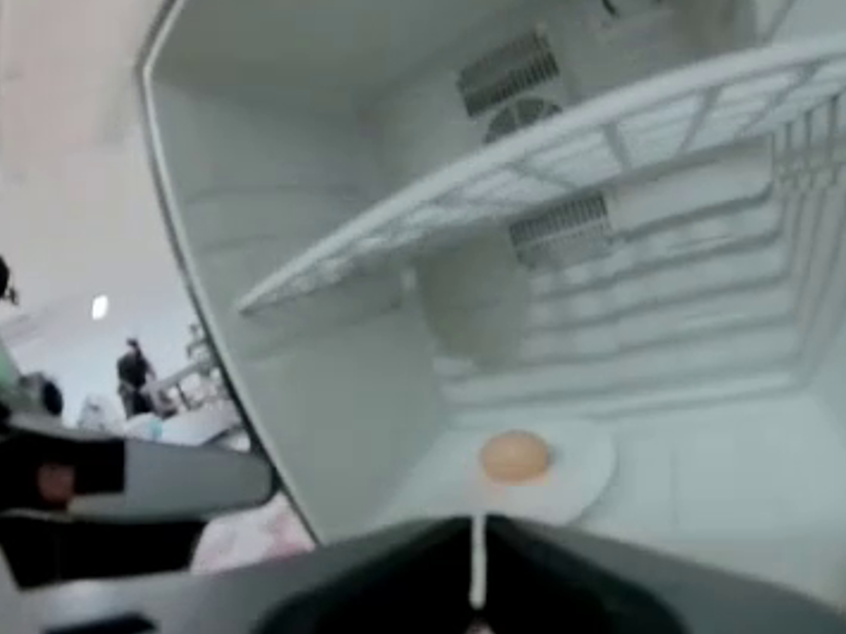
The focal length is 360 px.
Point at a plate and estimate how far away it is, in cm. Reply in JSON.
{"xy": [570, 477], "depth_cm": 26.0}
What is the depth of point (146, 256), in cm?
314.9
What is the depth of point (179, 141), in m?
0.192
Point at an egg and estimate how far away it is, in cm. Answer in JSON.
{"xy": [515, 451], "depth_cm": 26.9}
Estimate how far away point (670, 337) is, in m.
0.282
